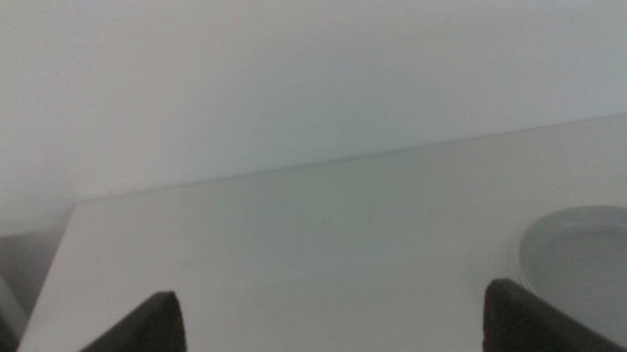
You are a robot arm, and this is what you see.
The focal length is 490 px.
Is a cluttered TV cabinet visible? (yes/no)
No.
